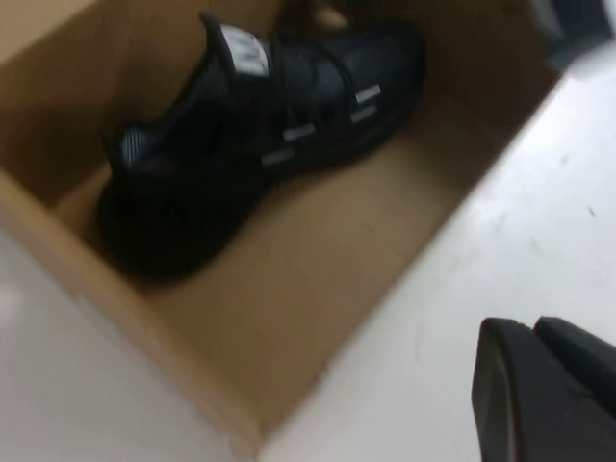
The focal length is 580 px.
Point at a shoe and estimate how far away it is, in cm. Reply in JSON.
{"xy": [266, 113], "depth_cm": 34.4}
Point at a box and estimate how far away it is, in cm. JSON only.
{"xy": [244, 334], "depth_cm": 37.2}
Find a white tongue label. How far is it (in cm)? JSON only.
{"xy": [246, 48], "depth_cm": 32.9}
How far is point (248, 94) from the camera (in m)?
0.33
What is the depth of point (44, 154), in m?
0.34
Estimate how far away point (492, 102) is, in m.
0.45
